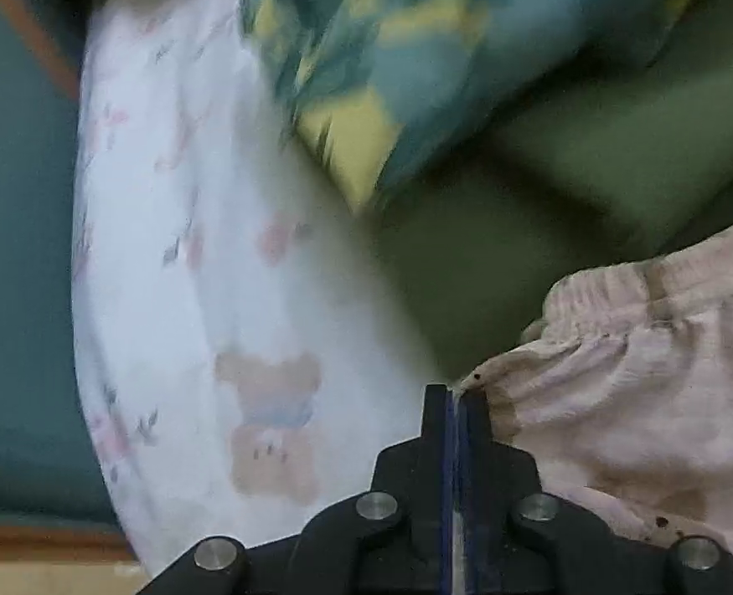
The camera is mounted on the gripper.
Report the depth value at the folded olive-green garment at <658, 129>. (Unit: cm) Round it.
13cm
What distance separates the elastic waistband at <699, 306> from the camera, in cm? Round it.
11cm
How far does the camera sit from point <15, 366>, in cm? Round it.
20cm
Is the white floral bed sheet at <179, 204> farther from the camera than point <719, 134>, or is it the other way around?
the white floral bed sheet at <179, 204>
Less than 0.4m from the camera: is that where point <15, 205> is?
yes
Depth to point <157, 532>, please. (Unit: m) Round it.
0.20m
